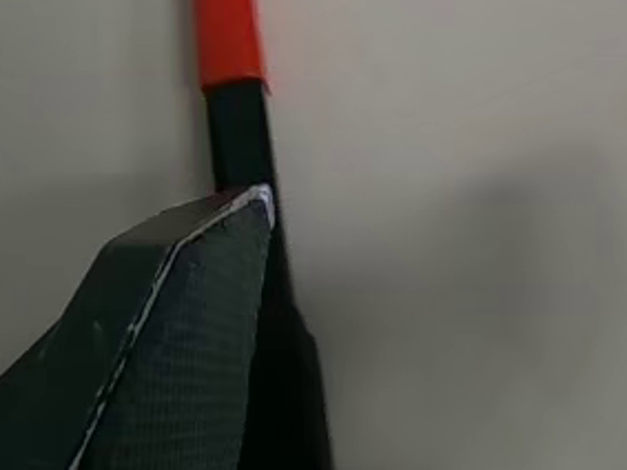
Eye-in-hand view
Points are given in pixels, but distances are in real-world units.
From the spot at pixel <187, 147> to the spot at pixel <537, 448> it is 7.1 cm.
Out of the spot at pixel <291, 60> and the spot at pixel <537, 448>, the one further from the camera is the spot at pixel <291, 60>.
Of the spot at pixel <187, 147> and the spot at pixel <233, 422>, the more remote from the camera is the spot at pixel <187, 147>.
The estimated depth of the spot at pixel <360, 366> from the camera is 13.0 cm.
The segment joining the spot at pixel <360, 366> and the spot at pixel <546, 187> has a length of 4.1 cm.
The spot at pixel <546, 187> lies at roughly 13.6 cm from the camera.
